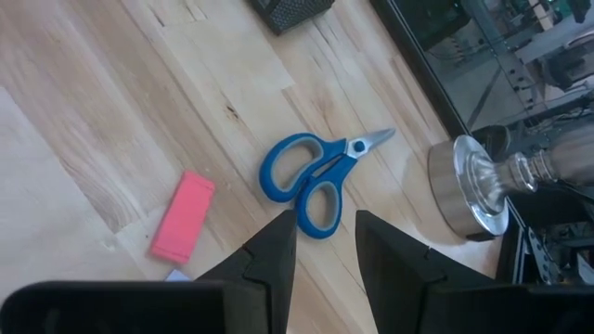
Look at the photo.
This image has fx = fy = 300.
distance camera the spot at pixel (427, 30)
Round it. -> 248 cm
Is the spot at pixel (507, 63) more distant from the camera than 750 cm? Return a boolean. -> false
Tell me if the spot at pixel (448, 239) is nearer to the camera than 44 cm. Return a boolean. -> true
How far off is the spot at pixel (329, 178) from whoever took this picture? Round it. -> 23 cm
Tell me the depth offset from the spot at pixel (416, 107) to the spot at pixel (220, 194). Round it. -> -20 cm
